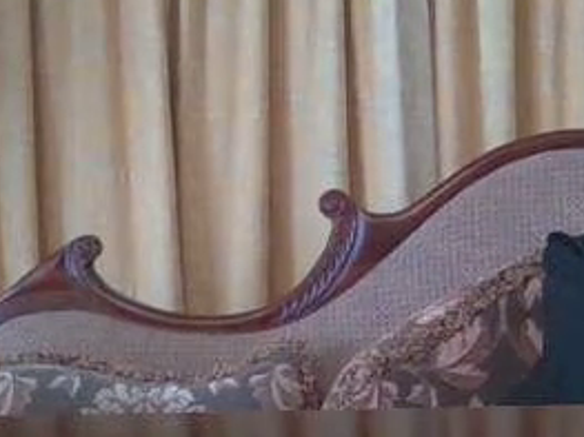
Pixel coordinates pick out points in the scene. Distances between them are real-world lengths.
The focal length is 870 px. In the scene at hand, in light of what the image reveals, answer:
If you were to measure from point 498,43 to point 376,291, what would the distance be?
0.882 metres

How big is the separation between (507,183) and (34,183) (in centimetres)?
135.7

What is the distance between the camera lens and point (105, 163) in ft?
8.148

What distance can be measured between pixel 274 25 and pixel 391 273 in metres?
0.898

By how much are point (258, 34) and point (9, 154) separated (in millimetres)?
775

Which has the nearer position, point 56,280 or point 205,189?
point 56,280

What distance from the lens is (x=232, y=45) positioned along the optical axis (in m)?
2.423

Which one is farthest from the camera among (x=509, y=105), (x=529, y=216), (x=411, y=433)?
(x=509, y=105)

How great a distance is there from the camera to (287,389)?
1.663 m

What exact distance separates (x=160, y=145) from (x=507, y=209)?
103.5 centimetres

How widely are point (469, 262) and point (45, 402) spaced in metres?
0.869

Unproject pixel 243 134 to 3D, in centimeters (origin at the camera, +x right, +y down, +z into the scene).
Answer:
(-13.1, -22.9, 242.0)

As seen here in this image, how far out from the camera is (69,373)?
66.80 inches

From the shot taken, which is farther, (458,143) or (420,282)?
(458,143)

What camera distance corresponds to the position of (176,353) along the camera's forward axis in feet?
5.994

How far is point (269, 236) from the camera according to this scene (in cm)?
241.7

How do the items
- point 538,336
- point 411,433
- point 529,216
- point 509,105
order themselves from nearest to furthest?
1. point 411,433
2. point 538,336
3. point 529,216
4. point 509,105

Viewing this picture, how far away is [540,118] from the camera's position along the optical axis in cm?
233.9

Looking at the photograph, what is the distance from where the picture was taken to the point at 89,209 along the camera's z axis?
250.0 cm

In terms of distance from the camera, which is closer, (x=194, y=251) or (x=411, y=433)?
(x=411, y=433)

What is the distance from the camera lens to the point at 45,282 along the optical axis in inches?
76.37

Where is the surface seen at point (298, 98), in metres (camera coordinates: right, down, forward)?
(0.021, -0.324, 2.398)

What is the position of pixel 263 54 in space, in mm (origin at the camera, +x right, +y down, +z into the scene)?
(-75, -443, 2403)
